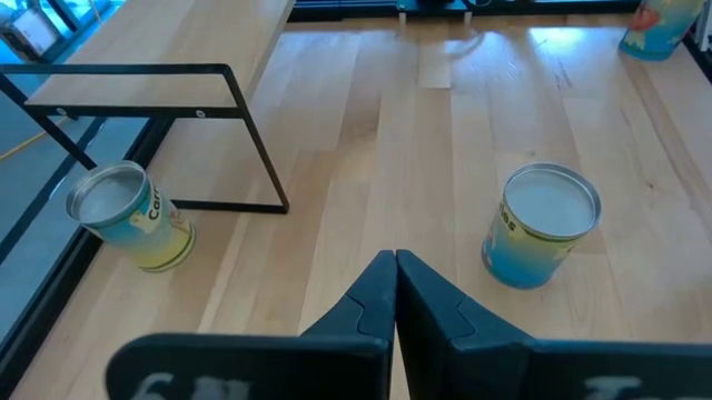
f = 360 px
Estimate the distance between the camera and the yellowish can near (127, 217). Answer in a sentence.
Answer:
Seen from the camera, the yellowish can near (127, 217) lies at a depth of 30.1 cm.
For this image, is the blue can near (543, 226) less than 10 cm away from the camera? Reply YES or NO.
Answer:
NO
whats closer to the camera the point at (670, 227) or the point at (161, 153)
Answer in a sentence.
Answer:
Looking at the point at (670, 227) and the point at (161, 153), the camera sits closer to the point at (670, 227).
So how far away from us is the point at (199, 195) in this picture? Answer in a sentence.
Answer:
The camera is separated from the point at (199, 195) by 42.3 cm.
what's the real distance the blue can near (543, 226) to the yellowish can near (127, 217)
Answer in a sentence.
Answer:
The actual distance between the blue can near (543, 226) and the yellowish can near (127, 217) is close to 33.0 cm.
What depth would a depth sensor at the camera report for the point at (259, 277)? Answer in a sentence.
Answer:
The camera sees the point at (259, 277) at a depth of 35.6 cm.
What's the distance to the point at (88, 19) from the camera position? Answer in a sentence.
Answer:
Along the camera's viewing axis, the point at (88, 19) is 253.2 cm out.
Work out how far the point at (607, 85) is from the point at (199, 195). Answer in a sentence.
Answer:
Measured point to point, the point at (607, 85) and the point at (199, 195) are 54.1 cm apart.
